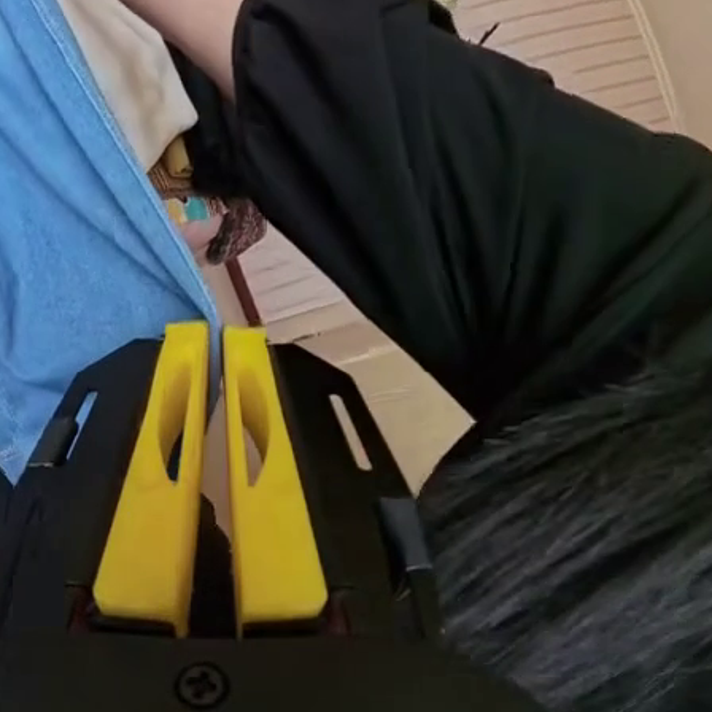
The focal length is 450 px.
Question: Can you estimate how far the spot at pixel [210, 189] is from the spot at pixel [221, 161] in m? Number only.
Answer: 0.080

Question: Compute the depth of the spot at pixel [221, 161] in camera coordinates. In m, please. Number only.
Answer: 0.652

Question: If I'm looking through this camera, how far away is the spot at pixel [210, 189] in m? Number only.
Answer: 0.718

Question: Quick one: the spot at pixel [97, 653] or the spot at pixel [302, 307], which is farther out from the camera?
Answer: spot at pixel [302, 307]

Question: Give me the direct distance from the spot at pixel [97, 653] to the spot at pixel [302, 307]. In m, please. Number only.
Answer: 2.688

